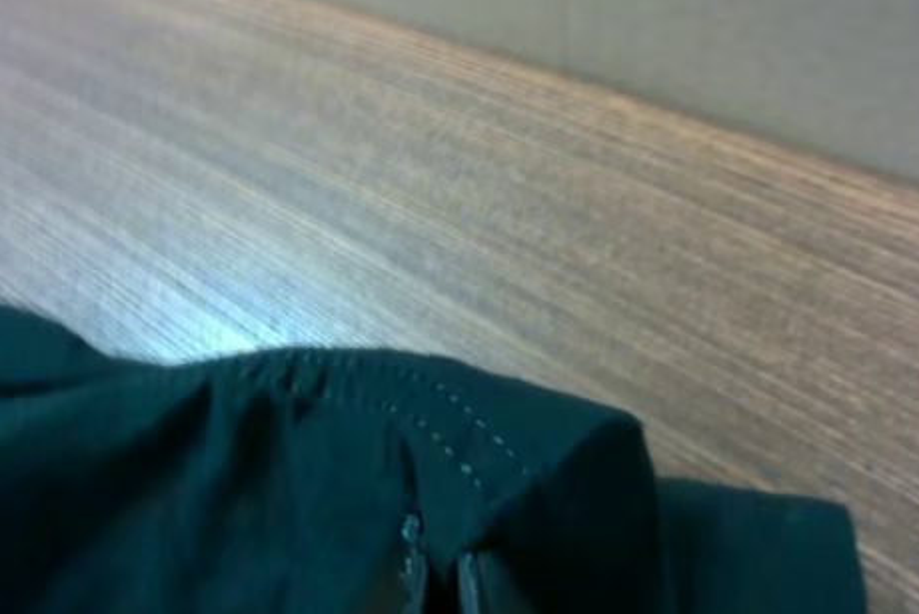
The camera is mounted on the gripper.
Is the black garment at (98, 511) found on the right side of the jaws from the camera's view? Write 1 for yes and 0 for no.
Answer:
0
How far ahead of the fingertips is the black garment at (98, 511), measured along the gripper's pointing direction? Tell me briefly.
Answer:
5.8 centimetres forward.
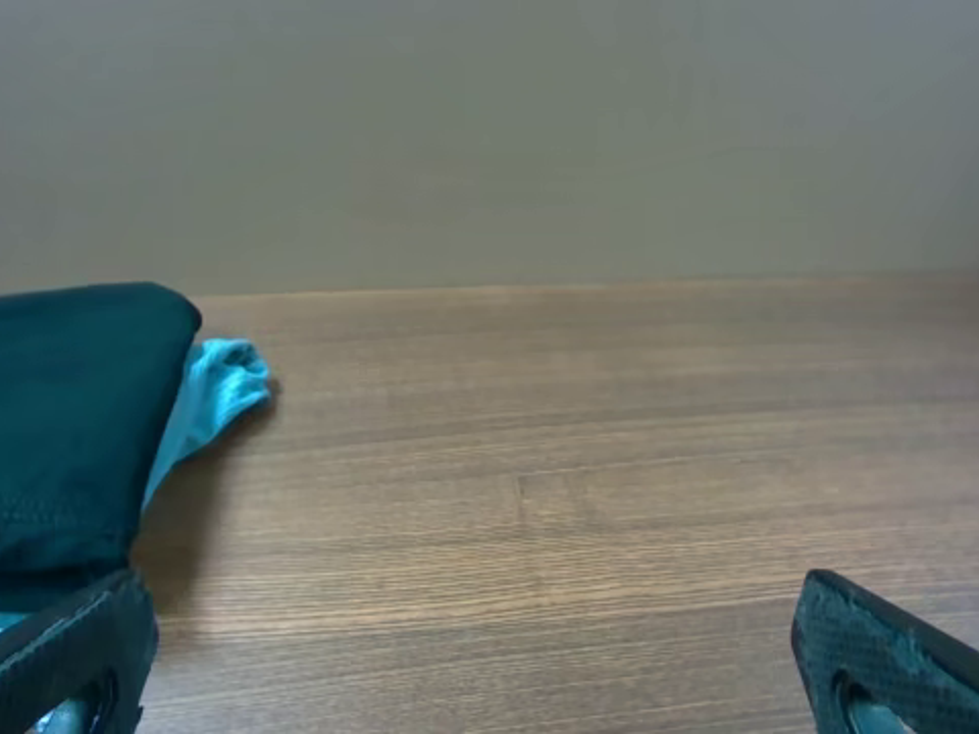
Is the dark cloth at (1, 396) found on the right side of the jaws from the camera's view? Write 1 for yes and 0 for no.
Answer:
0
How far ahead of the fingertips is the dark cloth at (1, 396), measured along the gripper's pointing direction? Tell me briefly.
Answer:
23.3 centimetres forward.
